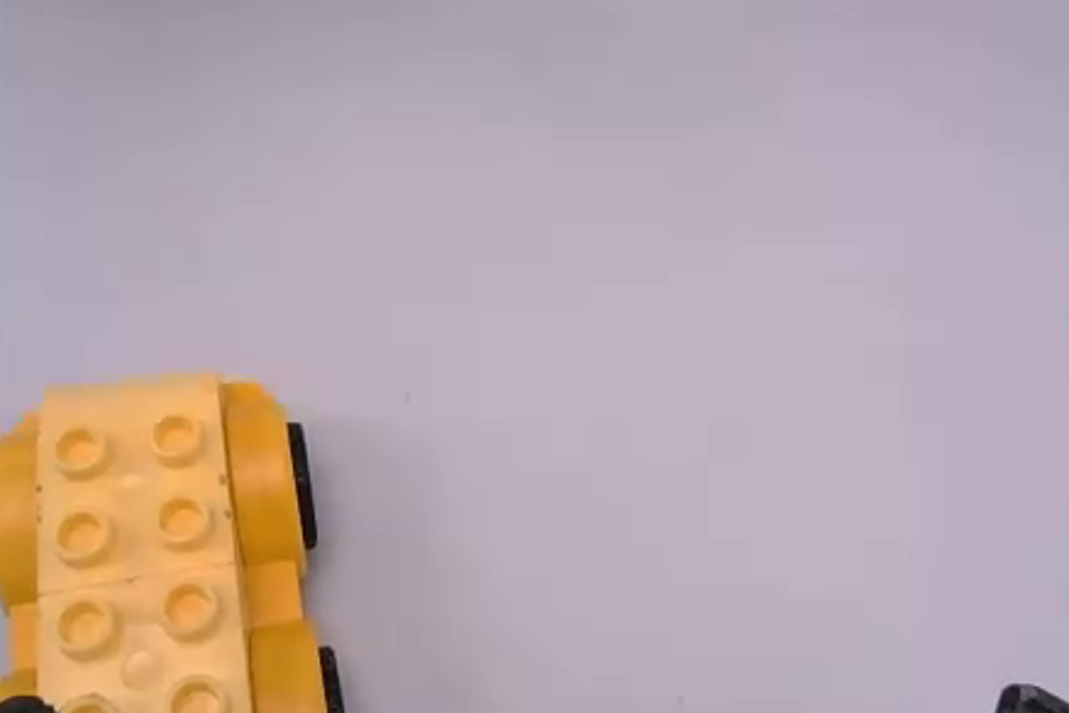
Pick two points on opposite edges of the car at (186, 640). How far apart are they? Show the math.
True size ~ 5.1 cm
Edges: (13, 666), (310, 622)
Apparent size = sqrt((310 - 13)**2 + (666 - 622)**2) = 300 px
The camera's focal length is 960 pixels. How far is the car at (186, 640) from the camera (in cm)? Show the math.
Depth = focal length * true size / apparent size = 960 * 5.1 / 300 = 16.3 cm
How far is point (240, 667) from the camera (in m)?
0.153
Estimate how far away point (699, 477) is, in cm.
22.6
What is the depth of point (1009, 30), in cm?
33.4
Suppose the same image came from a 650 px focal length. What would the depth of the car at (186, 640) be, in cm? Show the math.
Depth = focal length * true size / apparent size = 650 * 5.1 / 300 = 11.0 cm
